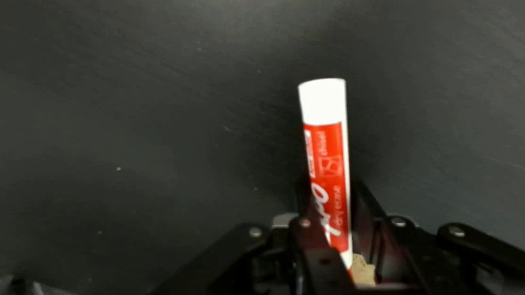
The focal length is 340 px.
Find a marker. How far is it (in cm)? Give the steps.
Position in the image: (327, 155)
Edge pixels: (309, 175), (349, 173)
Span in the image = √((349 − 309)² + (175 − 173)²) = 40 px
Real span ≈ 1.7 cm
Depth = focal length × real span ÷ span in the image = 340 × 1.7 ÷ 40 = 14.4 cm
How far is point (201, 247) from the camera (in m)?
0.187
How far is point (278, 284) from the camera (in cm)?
12.5
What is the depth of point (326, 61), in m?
0.153
